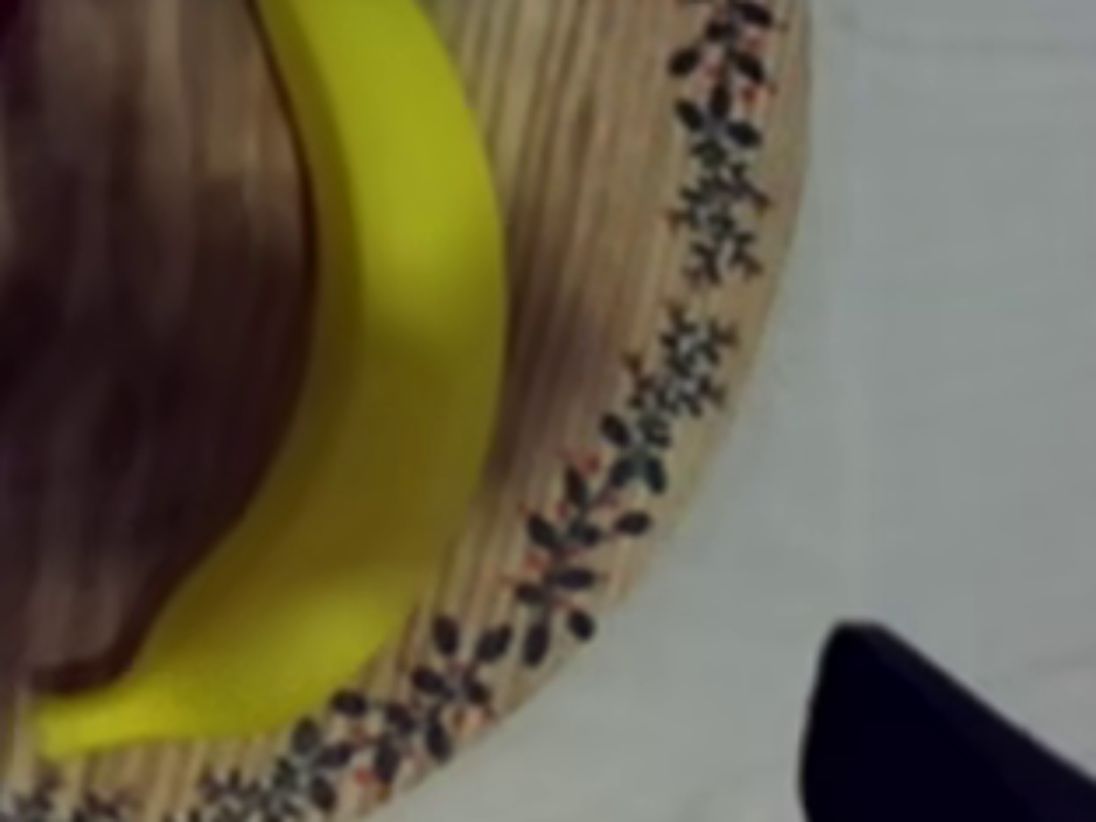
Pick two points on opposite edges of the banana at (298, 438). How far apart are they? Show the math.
Actual span ≈ 12.4 cm
Opposite edges: (221, 736), (412, 1)
Apparent span = √((412 - 221)² + (736 - 1)²) = 759 px
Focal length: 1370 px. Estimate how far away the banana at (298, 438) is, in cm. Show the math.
Depth = focal length · actual span / apparent span = 1370 · 12.4 / 759 = 22.4 cm
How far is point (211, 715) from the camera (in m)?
0.221
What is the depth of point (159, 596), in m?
0.236
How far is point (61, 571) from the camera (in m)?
0.231
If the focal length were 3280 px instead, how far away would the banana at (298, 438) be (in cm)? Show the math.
Depth = focal length · actual span / apparent span = 3280 · 12.4 / 759 = 53.6 cm
